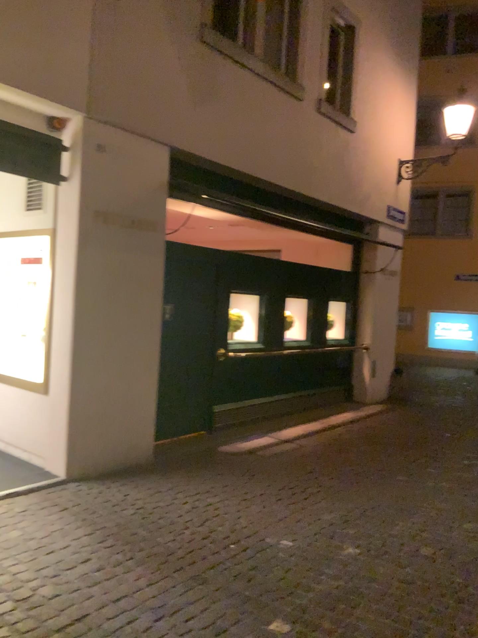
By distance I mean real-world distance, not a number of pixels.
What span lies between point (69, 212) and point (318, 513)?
322 centimetres

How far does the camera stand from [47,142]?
4418mm

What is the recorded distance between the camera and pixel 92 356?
15.4 ft

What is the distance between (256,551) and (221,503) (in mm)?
798

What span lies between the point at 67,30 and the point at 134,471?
376cm

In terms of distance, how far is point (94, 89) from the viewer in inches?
178

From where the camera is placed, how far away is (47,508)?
155 inches

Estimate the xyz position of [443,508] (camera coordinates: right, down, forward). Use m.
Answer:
(1.65, 1.57, 4.28)

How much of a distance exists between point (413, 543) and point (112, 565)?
2.01m

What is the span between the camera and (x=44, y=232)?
4.66 metres

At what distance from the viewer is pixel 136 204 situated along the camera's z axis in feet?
16.3

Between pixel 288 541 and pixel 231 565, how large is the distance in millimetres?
527

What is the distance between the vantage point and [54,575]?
10.0 feet

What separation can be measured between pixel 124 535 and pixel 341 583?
1.45 m

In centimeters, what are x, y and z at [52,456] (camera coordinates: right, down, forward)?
(-160, 124, 458)

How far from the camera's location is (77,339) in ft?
15.0

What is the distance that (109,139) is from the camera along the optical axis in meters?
4.68

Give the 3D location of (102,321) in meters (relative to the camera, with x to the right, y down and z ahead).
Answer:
(-1.21, 0.08, 4.73)
